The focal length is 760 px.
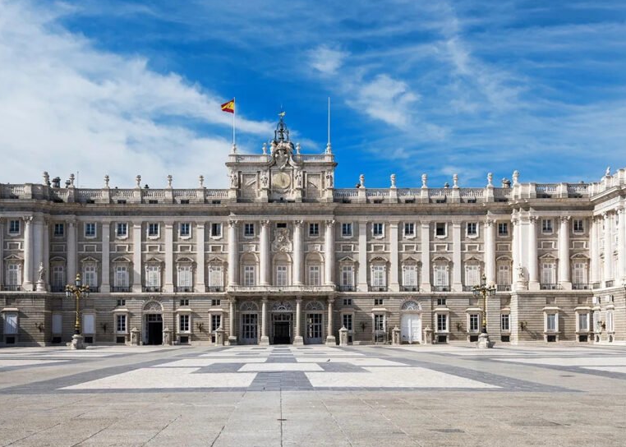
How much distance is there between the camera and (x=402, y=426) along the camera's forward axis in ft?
43.6

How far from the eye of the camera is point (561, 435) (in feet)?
40.0

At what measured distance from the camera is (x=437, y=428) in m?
13.0

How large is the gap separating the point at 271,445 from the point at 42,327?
72046 millimetres

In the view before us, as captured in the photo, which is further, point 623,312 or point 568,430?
point 623,312

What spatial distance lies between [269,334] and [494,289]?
23.2 metres

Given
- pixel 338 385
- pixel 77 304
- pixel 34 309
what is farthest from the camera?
pixel 34 309

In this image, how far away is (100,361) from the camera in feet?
127

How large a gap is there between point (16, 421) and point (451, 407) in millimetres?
8790

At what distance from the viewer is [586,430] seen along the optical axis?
1288 centimetres

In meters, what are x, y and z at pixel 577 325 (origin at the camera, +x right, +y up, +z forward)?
(27.19, -10.57, 79.14)

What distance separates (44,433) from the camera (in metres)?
12.4

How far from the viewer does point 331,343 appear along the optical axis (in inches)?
3039

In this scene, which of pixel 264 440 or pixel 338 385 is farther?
pixel 338 385

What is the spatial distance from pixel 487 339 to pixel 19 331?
46983 mm

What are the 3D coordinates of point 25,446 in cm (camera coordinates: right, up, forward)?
(-428, -332, 1110)

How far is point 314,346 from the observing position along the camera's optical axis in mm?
73768

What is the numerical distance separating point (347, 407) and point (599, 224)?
2733 inches

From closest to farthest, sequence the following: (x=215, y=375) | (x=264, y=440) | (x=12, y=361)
(x=264, y=440)
(x=215, y=375)
(x=12, y=361)

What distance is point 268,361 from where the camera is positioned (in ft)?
124

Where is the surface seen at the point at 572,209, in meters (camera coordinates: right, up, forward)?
(26.93, 1.37, 80.34)

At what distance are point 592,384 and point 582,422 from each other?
898 centimetres

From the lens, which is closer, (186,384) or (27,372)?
(186,384)
